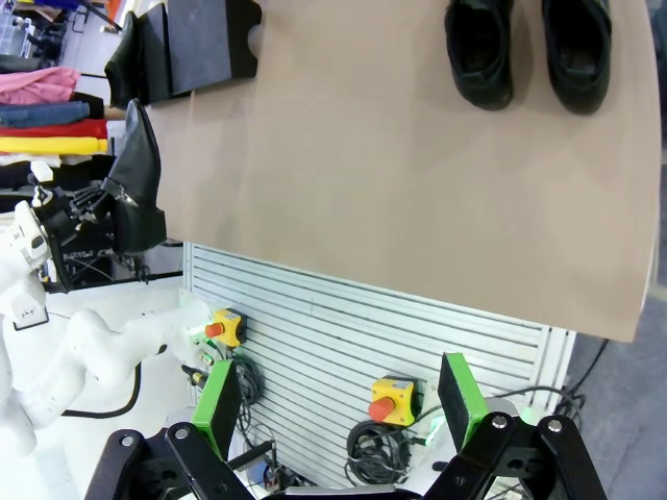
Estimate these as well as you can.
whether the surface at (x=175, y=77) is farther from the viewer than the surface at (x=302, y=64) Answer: yes
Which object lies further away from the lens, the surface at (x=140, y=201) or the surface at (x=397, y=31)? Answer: the surface at (x=140, y=201)
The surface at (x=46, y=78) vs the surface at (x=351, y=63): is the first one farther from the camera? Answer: yes
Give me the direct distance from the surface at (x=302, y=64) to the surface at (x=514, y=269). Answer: approximately 18.8 in
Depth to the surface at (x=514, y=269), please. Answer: approximately 17.4 in
